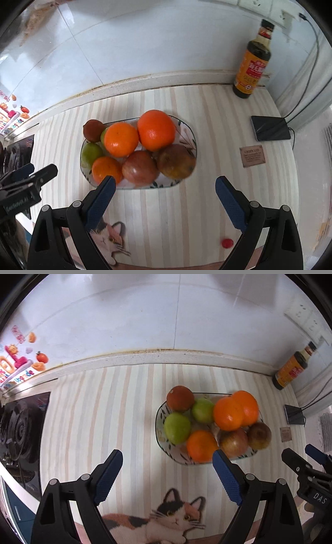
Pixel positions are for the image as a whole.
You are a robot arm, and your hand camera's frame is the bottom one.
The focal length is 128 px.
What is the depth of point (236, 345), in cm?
27.9
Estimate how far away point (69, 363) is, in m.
0.307
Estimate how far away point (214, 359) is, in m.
0.330
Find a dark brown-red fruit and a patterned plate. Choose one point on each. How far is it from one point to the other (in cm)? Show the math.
Dark brown-red fruit: at (180, 398), depth ≈ 23.9 cm
Patterned plate: at (161, 440), depth ≈ 25.5 cm
Offset in the image plane ≈ 9.0 cm
Depth offset = 25.5 − 23.9 = 1.6 cm
Total distance = √(offset in the image plane² + depth offset²) = √(9.0² + 1.6²) = 9.1 cm
